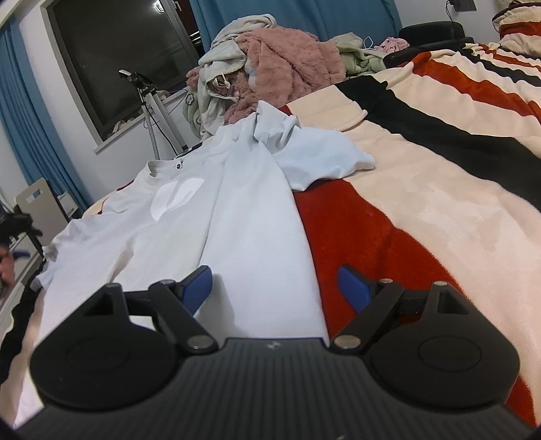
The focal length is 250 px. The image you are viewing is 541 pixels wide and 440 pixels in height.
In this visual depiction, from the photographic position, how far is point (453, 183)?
0.193m

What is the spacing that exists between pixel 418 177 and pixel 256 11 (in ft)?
5.144

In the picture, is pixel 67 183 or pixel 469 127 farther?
pixel 67 183

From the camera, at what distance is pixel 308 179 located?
26.6 centimetres

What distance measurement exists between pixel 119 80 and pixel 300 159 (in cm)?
175.1

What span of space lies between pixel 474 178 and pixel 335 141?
0.171 m

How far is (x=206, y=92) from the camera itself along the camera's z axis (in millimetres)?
1039

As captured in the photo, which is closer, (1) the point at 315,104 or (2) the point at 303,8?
(1) the point at 315,104

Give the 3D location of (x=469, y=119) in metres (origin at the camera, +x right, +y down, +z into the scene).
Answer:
(0.278, -0.130, 0.262)

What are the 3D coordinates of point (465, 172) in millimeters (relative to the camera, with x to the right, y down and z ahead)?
(189, -37, 196)

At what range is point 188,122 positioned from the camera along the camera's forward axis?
139.1 centimetres

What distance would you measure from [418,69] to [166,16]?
1662 mm

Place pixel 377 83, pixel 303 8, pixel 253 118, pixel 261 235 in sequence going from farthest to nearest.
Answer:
pixel 303 8 → pixel 377 83 → pixel 253 118 → pixel 261 235

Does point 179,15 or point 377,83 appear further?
point 179,15

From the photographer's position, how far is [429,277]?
0.129 meters

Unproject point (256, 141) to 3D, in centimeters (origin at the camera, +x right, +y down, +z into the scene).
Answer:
(-2.6, -9.8, 35.4)

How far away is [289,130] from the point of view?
0.342 metres

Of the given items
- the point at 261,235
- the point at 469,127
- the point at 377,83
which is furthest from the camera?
the point at 377,83

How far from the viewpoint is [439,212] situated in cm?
17.4

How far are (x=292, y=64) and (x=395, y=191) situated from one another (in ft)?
3.063

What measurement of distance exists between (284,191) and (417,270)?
129 millimetres

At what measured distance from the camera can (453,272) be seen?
124 mm

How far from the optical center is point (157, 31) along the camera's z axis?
1256mm
